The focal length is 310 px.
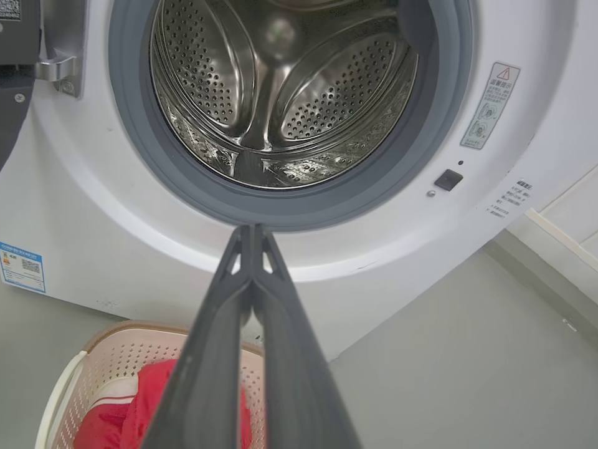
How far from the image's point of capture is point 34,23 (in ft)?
0.649

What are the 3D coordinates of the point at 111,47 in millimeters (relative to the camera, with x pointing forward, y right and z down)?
(255, -171, -163)

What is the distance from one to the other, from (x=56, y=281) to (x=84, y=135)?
27.8cm

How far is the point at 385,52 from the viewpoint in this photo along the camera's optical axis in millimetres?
672

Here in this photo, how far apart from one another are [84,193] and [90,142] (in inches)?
2.48

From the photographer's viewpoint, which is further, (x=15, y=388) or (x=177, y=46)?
(x=177, y=46)

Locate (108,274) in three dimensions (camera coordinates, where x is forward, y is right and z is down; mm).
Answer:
(432, -287, 77)

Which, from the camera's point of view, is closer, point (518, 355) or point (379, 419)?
point (379, 419)

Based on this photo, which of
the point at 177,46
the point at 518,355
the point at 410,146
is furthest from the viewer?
the point at 518,355

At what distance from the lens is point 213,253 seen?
0.429m

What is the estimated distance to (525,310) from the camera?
1291 millimetres

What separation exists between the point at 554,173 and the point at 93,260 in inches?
22.64

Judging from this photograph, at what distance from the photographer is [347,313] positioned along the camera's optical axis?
19.95 inches

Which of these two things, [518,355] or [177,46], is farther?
[518,355]

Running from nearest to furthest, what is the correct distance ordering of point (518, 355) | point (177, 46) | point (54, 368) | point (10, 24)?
point (10, 24)
point (54, 368)
point (177, 46)
point (518, 355)

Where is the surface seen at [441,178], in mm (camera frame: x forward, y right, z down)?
(366, 160, -53)

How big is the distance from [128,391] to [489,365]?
97.0 cm

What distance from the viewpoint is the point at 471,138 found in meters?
0.335

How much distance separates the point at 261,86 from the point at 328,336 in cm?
54.6

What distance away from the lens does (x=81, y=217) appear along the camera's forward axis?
0.359 metres

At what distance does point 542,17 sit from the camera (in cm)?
26.0

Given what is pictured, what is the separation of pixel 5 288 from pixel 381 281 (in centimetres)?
62.2

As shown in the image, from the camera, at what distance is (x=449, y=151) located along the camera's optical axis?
0.345 meters
